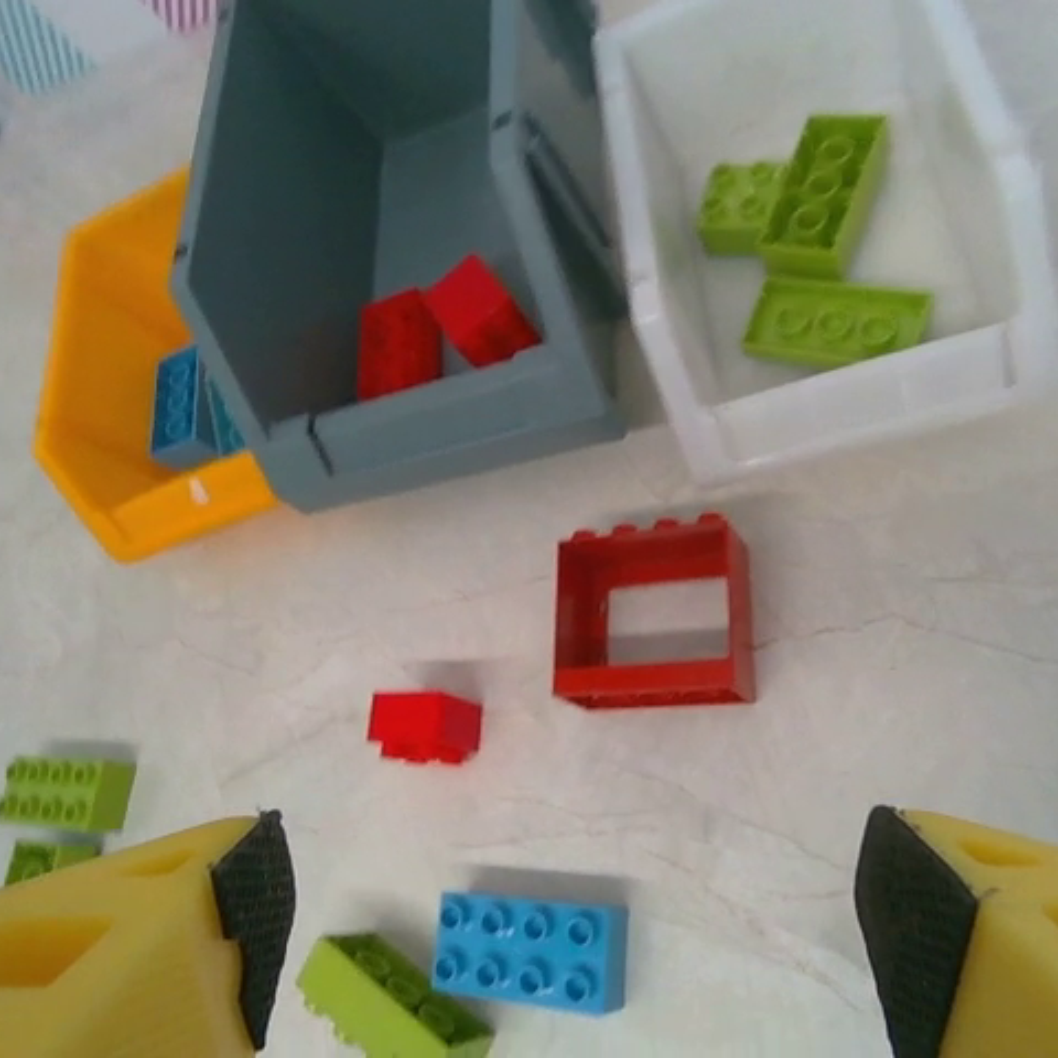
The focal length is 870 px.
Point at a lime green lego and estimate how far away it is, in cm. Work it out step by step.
Pixel: (67, 794)
Edges: (64, 829), (67, 761)
Apparent size = √((67 - 64)² + (829 - 761)²) = 68 px
Physical size ≈ 3.0 cm
Depth = focal length · physical size / apparent size = 870 · 3.0 / 68 = 38.4 cm
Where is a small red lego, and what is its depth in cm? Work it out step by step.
Pixel: (419, 726)
Edges: (369, 723), (479, 729)
Apparent size = √((479 - 369)² + (729 - 723)²) = 110 px
Physical size ≈ 4.2 cm
Depth = focal length · physical size / apparent size = 870 · 4.2 / 110 = 33.2 cm
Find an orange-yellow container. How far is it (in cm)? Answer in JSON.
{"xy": [115, 314], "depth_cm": 46.1}
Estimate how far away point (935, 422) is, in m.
0.277
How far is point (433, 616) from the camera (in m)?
0.369
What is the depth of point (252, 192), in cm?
37.2
